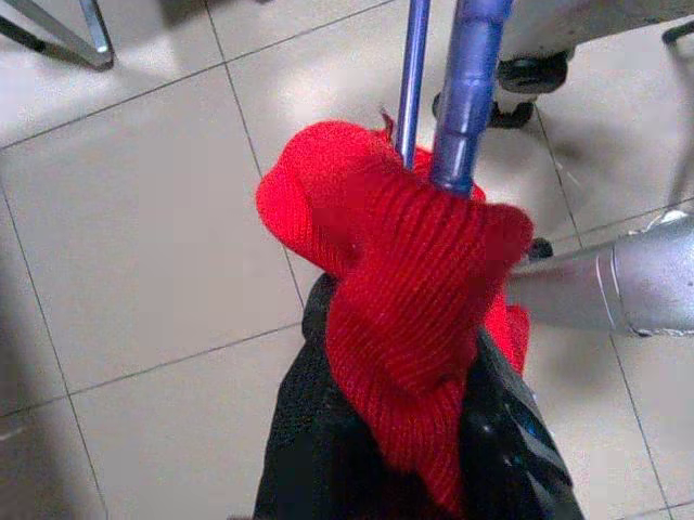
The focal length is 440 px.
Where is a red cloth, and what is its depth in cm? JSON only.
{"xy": [420, 257], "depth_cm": 5.3}
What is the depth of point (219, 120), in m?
0.87
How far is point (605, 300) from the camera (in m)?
0.35
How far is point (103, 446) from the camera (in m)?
0.91
